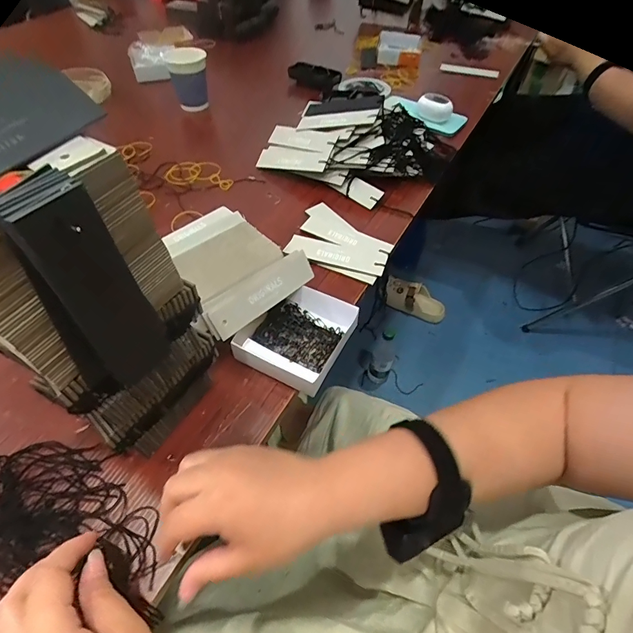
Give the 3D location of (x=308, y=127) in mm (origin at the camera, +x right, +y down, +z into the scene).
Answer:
(-13, -302, 638)

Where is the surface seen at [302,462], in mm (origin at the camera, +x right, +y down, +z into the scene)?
(-10, 107, 290)

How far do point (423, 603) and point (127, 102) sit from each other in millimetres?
1011

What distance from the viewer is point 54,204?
0.541 ft

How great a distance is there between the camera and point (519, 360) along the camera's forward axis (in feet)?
4.237

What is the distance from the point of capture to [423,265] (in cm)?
162.5

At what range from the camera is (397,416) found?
576 mm

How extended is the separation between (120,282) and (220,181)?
1.451ft

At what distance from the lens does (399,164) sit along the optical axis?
0.619 meters

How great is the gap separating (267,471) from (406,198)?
469 mm

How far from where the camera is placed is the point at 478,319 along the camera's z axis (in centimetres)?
136.0

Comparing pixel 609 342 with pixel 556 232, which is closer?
pixel 609 342

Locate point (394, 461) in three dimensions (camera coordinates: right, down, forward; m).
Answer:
(0.056, 0.105, 0.286)

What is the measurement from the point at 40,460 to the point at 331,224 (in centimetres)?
41.8

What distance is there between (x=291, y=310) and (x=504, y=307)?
1.150 meters

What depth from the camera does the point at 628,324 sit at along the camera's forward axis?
1.395 m

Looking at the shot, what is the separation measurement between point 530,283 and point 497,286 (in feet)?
0.497

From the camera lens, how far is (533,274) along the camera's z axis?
1.460 meters

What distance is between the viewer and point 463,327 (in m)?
1.353

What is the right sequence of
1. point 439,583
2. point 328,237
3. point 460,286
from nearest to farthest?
point 439,583, point 328,237, point 460,286

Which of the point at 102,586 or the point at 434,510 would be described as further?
the point at 434,510

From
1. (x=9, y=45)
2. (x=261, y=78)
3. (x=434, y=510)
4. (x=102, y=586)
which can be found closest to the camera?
(x=102, y=586)

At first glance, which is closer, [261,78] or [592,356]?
[261,78]
